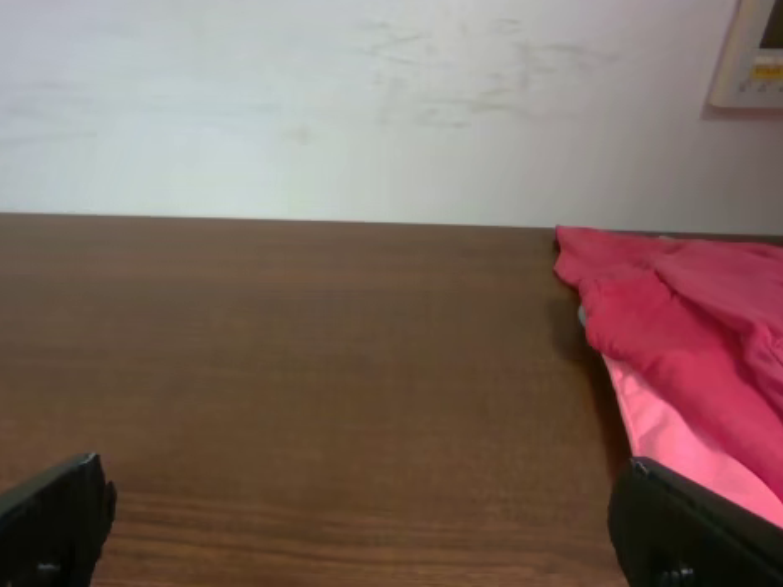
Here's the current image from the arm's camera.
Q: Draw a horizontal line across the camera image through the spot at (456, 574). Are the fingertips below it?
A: no
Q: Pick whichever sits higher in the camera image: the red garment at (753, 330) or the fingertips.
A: the red garment at (753, 330)
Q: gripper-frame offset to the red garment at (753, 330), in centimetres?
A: right: 23.5 centimeters / down: 8.8 centimeters / forward: 21.2 centimeters
